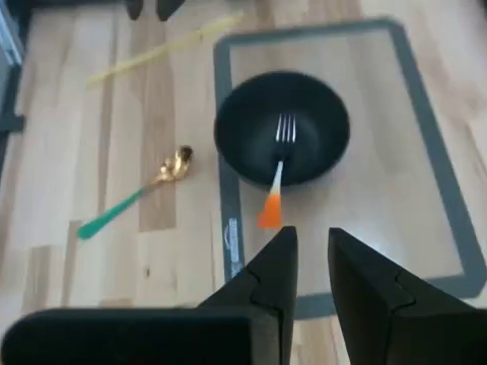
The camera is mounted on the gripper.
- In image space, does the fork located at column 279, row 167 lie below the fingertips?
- no
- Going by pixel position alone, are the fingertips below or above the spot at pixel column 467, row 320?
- above
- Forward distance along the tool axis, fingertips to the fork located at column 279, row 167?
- about 27.7 cm
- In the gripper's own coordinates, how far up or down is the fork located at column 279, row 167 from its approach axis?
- 6.2 cm down
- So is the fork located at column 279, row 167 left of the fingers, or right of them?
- left
